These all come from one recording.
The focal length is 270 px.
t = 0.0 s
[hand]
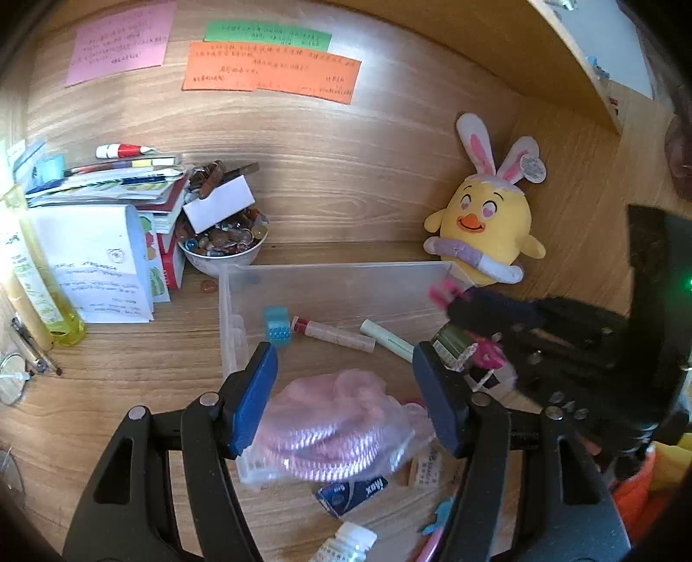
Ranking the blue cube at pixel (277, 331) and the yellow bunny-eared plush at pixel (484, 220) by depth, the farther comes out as the yellow bunny-eared plush.
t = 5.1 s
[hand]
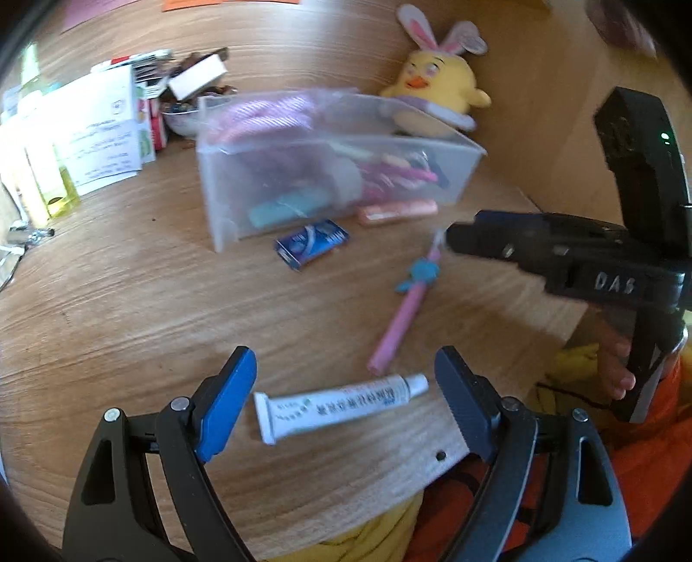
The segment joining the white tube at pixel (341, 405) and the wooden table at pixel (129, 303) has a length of 5.8 in.
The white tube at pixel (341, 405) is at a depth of 4.4 in.
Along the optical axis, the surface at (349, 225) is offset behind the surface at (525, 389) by 2.8 in.
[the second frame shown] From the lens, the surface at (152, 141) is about 8.9 in away.
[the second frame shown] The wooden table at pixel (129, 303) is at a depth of 5.2 in.
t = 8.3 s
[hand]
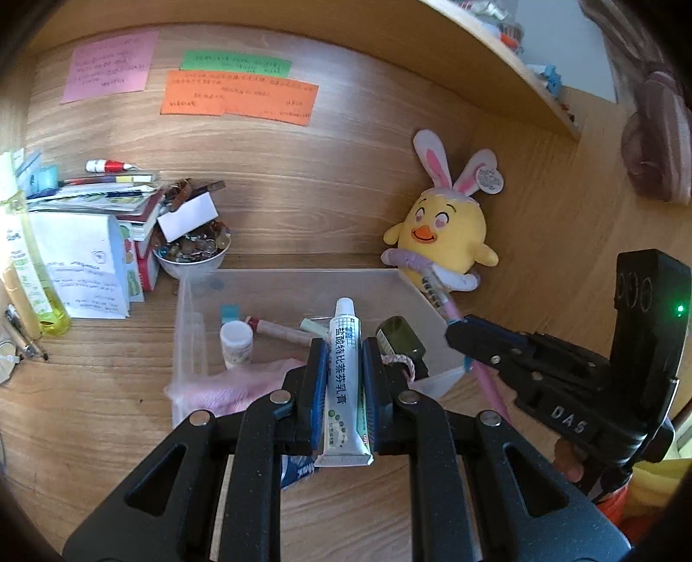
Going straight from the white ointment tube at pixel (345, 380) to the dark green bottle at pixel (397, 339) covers 7.4 in.
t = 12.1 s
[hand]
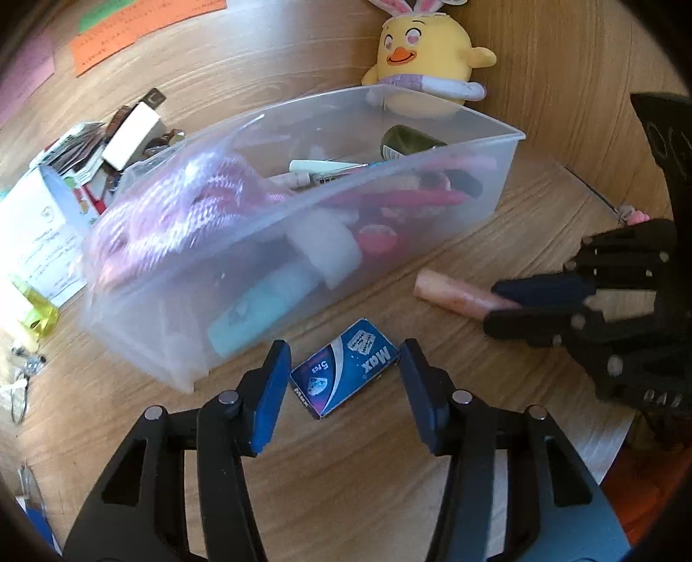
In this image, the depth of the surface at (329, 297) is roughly 5.6 in.
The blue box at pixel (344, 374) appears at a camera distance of 4.6 in.
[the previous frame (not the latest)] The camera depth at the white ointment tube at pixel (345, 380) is 4.1 in.
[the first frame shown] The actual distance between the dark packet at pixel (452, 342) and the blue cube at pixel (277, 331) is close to 6.6 in.
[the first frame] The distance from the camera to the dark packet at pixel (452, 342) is 9.8 in.
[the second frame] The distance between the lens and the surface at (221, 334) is 5.4 in.
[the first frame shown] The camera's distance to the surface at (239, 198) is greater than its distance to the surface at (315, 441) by 6.0 in.
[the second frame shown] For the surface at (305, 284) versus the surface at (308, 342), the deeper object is the surface at (305, 284).
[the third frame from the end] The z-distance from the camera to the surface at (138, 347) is 4.6 in.
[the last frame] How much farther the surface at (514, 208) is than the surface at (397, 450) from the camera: 3.7 in.
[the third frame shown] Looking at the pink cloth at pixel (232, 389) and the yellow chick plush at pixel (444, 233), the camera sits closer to the pink cloth.
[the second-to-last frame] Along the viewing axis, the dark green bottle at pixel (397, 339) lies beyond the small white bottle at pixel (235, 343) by 3.1 in.
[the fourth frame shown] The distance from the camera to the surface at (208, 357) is 4.6 in.
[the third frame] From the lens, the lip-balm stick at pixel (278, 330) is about 10.9 in away.
